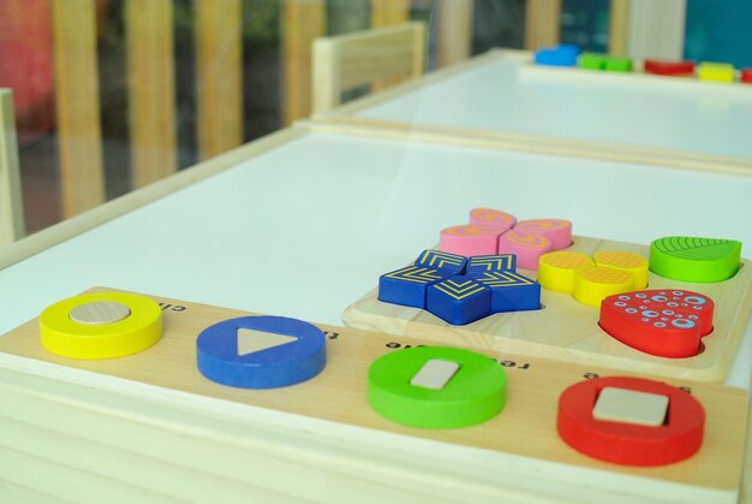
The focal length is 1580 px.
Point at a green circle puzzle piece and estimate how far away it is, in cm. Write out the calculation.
Location: (439, 392)
Edge pixels: (368, 385), (505, 390)
Apparent span = sqrt((505 - 368)**2 + (390 - 385)**2) = 137 px
Real span ~ 6.0 cm
Depth = focal length * real span / apparent span = 1580 * 6.0 / 137 = 69.2 cm
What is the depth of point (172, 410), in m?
0.712
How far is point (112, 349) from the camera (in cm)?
74.7
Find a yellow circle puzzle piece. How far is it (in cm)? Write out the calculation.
Location: (101, 325)
Edge pixels: (40, 330), (161, 320)
Apparent span = sqrt((161 - 40)**2 + (330 - 320)**2) = 121 px
Real span ~ 5.8 cm
Depth = focal length * real span / apparent span = 1580 * 5.8 / 121 = 75.7 cm
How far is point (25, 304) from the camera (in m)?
0.849
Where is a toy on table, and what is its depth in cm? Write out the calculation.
Location: (460, 286)
Edge pixels: (379, 283), (539, 289)
Apparent span = sqrt((539 - 379)**2 + (289 - 283)**2) = 160 px
Real span ~ 8.3 cm
Depth = focal length * real span / apparent span = 1580 * 8.3 / 160 = 82.0 cm
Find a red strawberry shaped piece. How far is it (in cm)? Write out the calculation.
Location: (658, 320)
Edge pixels: (601, 316), (711, 325)
Apparent span = sqrt((711 - 601)**2 + (325 - 316)**2) = 110 px
Real span ~ 5.4 cm
Depth = focal length * real span / apparent span = 1580 * 5.4 / 110 = 77.6 cm
